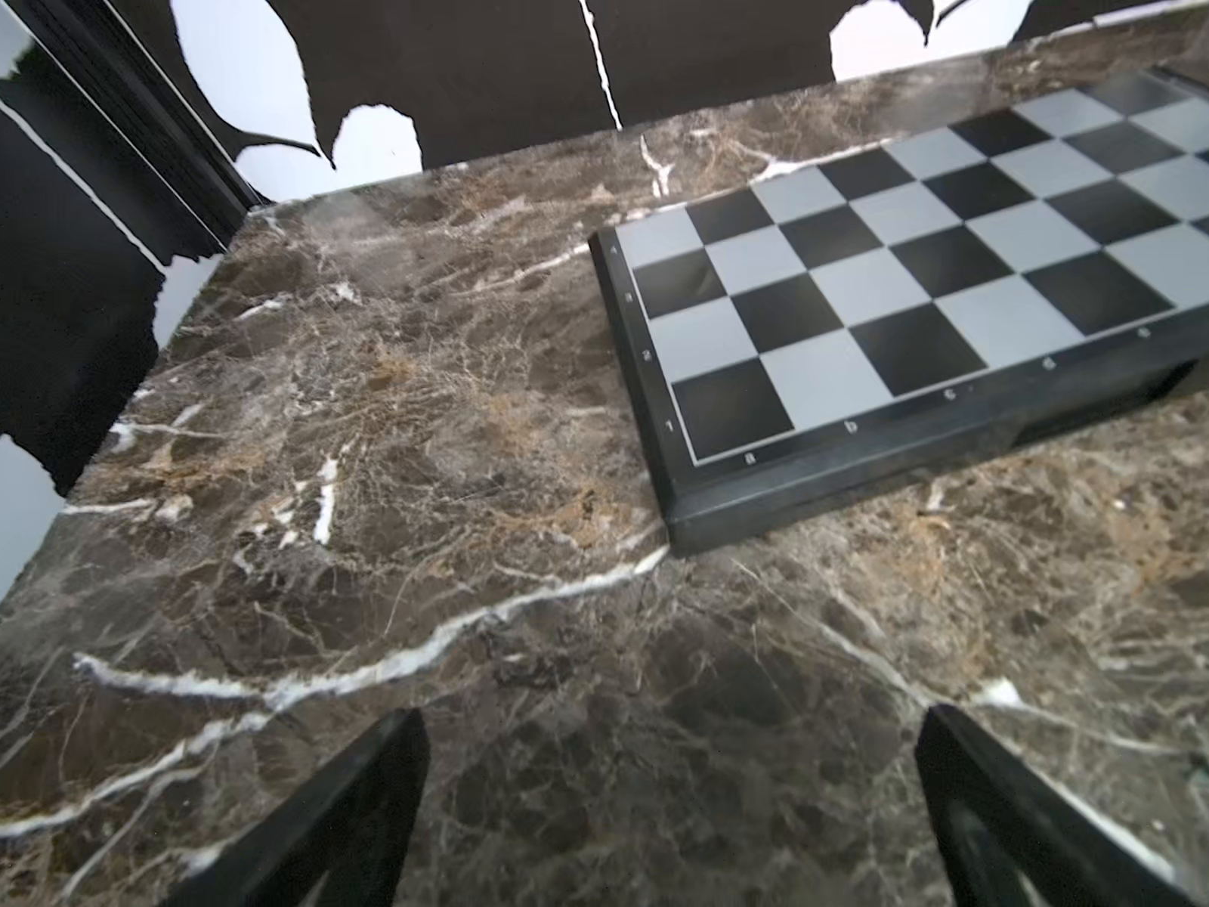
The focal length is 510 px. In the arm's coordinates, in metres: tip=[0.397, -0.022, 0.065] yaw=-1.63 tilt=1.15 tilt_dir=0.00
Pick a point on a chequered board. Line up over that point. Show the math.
Chequered board: pixel (970, 267)
Where the gripper would land: (690, 769)
Offset right in the picture ≈ 0.110 m
Offset up in the picture ≈ 0.138 m
Picture right, in the arm's axes = (cos(yaw), sin(yaw)) = (cos(-1.63), sin(-1.63)) = (-0.059, -0.998)
Picture up, in the arm's axes = (-sin(yaw), cos(yaw)) = (0.998, -0.059)
Move = offset right * picture right + offset up * picture up = 0.110 * (-0.059, -0.998) + 0.138 * (0.998, -0.059) = (0.131, -0.118) m
Target = tip + move = (0.397, -0.022) + (0.131, -0.118) = (0.528, -0.140) m
Length of the move = sqrt(0.131^2 + (-0.118)^2) = 0.176 m
Already lined up (within 0.02 m)? 0.176 >= 0.02, so no
